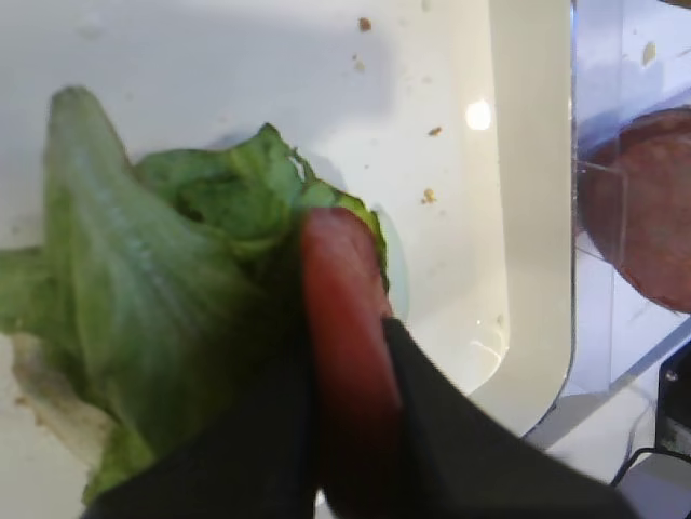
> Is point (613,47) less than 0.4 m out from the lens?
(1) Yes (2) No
1
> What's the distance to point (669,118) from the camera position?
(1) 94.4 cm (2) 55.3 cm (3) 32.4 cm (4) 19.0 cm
4
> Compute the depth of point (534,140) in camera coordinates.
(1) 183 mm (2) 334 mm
1
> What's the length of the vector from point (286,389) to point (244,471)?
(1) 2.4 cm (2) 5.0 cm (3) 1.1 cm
1
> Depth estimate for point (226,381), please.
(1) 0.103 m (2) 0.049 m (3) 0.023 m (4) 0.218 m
1
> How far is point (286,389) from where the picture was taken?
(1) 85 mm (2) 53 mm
1
